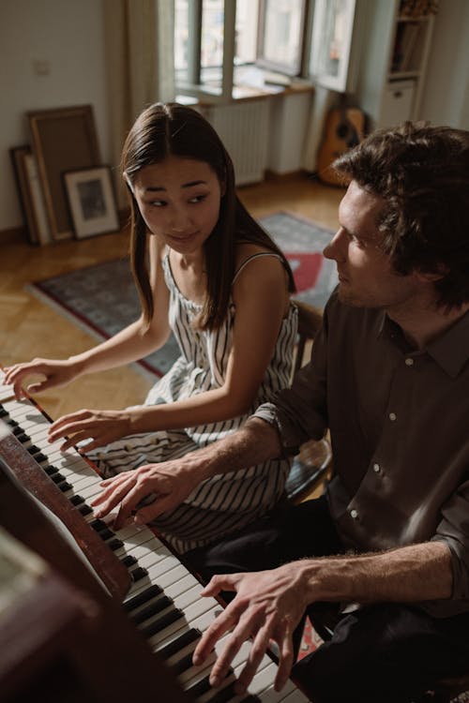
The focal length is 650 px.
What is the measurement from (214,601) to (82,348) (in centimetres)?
245

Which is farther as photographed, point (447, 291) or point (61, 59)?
point (61, 59)

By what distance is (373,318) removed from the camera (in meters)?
1.33

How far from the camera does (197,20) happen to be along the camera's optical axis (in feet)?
15.7

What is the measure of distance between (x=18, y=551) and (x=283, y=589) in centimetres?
63

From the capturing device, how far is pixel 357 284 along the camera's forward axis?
3.93ft

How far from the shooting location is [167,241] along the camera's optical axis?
1540mm

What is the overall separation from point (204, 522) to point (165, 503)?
1.13 ft

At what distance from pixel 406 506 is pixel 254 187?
4.83 meters

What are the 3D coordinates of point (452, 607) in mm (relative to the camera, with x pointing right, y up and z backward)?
(380, -447, -1141)

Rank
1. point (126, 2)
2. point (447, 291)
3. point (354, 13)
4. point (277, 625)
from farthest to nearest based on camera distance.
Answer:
point (354, 13) → point (126, 2) → point (447, 291) → point (277, 625)

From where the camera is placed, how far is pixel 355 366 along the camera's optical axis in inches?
53.9

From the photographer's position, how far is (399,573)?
1.08m

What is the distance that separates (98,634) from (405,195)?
2.98 ft

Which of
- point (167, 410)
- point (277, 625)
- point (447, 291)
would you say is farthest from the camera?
point (167, 410)

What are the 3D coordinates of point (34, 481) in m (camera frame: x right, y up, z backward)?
(-0.36, -0.23, -1.18)

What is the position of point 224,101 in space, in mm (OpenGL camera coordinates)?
(-75, 1892, -4949)

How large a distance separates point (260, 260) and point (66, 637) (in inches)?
49.4

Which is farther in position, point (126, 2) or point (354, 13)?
point (354, 13)

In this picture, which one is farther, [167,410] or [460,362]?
[167,410]

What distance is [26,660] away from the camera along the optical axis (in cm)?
33

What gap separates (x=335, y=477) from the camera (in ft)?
5.03

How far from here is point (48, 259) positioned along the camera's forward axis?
4.34 meters
